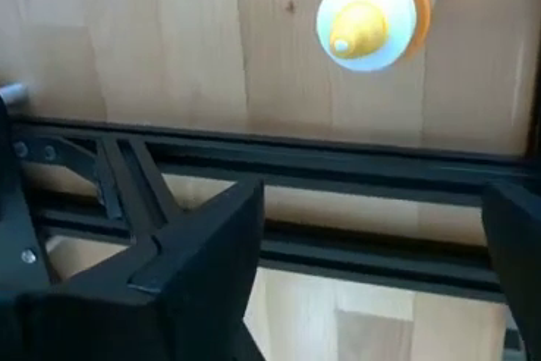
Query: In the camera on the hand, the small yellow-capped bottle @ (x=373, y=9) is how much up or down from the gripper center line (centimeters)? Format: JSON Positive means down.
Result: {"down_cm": -3.9}
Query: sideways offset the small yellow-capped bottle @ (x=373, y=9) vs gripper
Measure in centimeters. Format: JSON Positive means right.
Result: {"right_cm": 0.2}
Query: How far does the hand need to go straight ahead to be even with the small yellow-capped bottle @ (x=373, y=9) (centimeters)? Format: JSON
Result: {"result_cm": 3.4}
